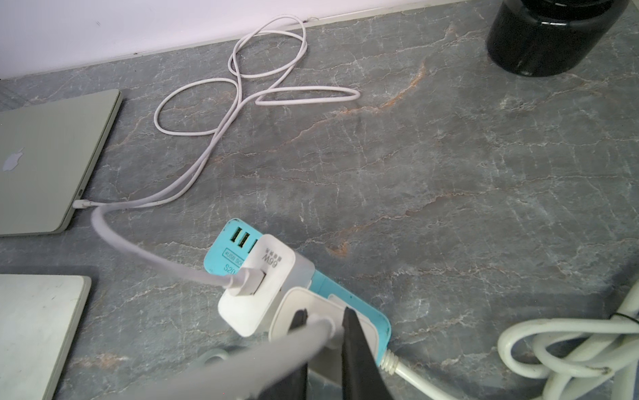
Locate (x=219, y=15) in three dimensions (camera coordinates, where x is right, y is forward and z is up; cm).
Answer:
(-15.8, 35.6, 27.0)

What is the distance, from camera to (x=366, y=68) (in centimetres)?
28.0

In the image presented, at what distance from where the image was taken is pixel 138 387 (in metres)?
0.21

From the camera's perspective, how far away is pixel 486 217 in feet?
0.63

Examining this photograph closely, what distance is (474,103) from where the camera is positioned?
232 mm

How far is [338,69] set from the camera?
0.29 metres

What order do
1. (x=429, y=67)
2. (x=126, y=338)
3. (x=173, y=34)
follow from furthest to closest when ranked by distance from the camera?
(x=173, y=34), (x=429, y=67), (x=126, y=338)

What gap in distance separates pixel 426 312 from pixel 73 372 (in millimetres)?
330

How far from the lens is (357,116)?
0.26m

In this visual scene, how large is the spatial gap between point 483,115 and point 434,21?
0.472ft

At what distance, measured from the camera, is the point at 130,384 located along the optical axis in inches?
8.20

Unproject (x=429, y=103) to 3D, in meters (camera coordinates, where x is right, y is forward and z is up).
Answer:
(0.118, 0.244, 0.097)

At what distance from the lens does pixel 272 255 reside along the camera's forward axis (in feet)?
0.45

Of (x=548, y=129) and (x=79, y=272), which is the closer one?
(x=548, y=129)

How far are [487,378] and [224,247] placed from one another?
216 millimetres

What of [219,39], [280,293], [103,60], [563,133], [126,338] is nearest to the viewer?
[280,293]

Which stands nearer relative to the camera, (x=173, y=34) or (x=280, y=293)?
(x=280, y=293)

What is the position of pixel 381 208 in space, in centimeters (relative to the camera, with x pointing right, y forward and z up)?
(5.9, 21.5, -0.7)

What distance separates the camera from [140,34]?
0.40 metres

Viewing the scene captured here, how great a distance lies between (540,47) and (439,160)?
0.13 metres

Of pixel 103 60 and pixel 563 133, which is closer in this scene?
pixel 563 133

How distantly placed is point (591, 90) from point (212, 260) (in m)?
0.38

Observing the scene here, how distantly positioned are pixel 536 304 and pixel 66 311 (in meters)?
0.42
